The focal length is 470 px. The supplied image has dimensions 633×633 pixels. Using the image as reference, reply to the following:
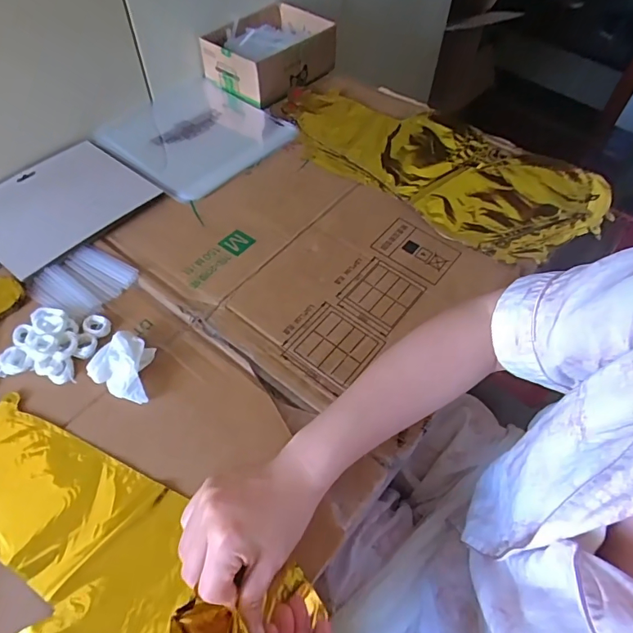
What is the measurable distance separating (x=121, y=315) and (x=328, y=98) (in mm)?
510

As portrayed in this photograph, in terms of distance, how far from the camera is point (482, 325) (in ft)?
1.266

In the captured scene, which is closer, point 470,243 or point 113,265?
point 113,265

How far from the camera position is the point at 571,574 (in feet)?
0.856

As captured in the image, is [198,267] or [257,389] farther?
[198,267]

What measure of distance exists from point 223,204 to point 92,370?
0.860 feet

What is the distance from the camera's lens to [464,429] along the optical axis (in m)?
0.573

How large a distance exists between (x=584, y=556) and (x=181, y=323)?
1.288ft

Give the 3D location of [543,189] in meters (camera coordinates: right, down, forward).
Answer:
(0.320, -0.179, 0.659)

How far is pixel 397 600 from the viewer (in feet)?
1.543

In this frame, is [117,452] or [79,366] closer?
[117,452]

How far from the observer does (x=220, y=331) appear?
489mm

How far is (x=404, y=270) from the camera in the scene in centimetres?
55.6

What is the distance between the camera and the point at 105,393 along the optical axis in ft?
1.428

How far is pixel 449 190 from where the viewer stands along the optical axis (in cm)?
64.0

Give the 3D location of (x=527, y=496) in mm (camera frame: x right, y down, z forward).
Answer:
(151, 128, 333)

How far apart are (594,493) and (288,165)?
538 mm

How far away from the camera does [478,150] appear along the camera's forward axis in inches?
28.27

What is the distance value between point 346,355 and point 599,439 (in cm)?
24.1

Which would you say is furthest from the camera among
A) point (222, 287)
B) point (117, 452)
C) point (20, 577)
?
point (222, 287)

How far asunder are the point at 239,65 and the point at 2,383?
55.8cm

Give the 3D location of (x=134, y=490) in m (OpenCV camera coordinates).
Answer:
(-0.150, 0.143, 0.385)

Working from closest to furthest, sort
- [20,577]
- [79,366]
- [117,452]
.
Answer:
[20,577]
[117,452]
[79,366]
